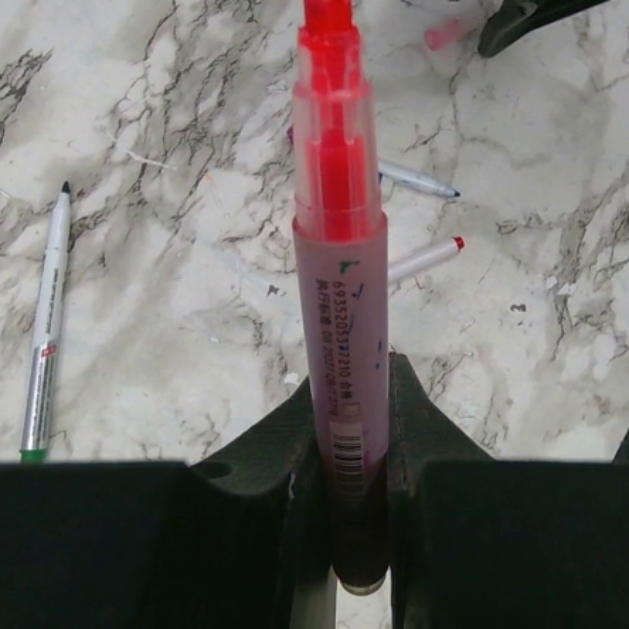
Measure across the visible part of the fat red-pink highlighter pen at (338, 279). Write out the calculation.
Actual size: about 1.0 cm
Endpoints: (299, 281), (386, 278)
Size in pixels = sqrt((386 - 299)^2 + (281 - 278)^2) = 87 px
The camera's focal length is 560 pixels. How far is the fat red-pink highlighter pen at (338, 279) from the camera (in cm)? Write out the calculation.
Distance = focal length * actual size / size in pixels = 560 * 1.0 / 87 = 6.4 cm
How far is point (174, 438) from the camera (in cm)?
26.8
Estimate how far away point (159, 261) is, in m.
0.280
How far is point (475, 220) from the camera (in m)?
0.320
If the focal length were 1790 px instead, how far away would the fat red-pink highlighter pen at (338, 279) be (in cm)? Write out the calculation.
Distance = focal length * actual size / size in pixels = 1790 * 1.0 / 87 = 20.6 cm
